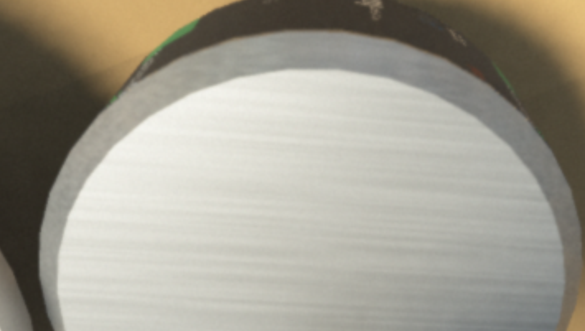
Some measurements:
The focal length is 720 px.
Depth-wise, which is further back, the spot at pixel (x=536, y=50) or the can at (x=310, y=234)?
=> the spot at pixel (x=536, y=50)
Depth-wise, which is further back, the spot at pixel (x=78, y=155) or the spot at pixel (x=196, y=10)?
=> the spot at pixel (x=196, y=10)
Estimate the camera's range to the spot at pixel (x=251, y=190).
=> 4 in
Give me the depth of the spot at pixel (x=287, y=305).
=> 4 in
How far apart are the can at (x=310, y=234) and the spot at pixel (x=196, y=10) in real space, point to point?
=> 2 in
